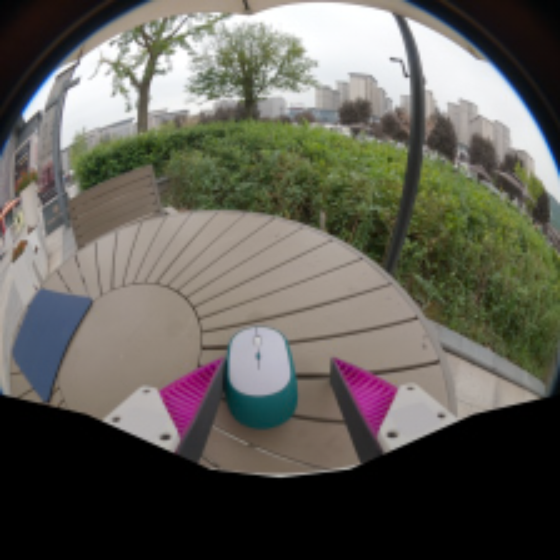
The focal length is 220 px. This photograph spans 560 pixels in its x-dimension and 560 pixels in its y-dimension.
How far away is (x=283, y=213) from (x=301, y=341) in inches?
63.63

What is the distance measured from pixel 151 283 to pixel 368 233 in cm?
135.2

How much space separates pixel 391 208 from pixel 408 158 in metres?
0.756

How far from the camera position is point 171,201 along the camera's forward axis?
239.4 centimetres

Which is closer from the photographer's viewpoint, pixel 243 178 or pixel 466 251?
pixel 466 251

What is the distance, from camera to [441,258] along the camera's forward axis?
1129 mm

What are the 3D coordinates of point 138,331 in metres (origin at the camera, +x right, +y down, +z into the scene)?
(-0.172, 0.063, 0.220)

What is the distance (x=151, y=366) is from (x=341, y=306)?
0.232 meters

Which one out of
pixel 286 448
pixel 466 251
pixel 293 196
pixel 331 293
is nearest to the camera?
pixel 286 448

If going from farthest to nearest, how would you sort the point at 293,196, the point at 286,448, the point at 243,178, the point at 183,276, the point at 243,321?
the point at 243,178 > the point at 293,196 > the point at 183,276 > the point at 243,321 > the point at 286,448

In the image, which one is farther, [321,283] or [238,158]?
[238,158]

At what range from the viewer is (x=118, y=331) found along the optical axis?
215 millimetres

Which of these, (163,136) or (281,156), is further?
(163,136)

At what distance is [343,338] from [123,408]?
213 millimetres

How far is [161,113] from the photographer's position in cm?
304.4

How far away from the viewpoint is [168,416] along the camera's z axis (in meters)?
0.074

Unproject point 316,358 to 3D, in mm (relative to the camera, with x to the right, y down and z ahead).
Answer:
(36, 79, 206)

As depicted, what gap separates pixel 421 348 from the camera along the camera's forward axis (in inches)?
8.16

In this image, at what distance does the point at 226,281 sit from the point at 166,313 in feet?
0.308

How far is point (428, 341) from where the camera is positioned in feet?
0.705

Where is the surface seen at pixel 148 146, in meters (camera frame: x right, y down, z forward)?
(-1.965, -1.986, 2.347)

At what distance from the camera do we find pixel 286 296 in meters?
0.276

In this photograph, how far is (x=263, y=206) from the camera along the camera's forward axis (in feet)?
6.026
